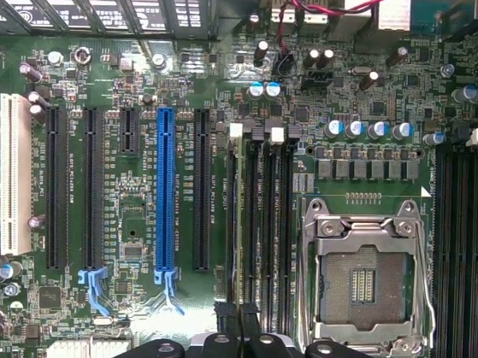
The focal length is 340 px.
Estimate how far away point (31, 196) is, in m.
0.189
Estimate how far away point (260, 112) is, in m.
0.196
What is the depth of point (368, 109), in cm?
19.8
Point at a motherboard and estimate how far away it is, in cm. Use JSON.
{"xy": [134, 222], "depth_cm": 19.4}
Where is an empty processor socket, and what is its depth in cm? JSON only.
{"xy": [365, 273], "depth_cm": 19.7}
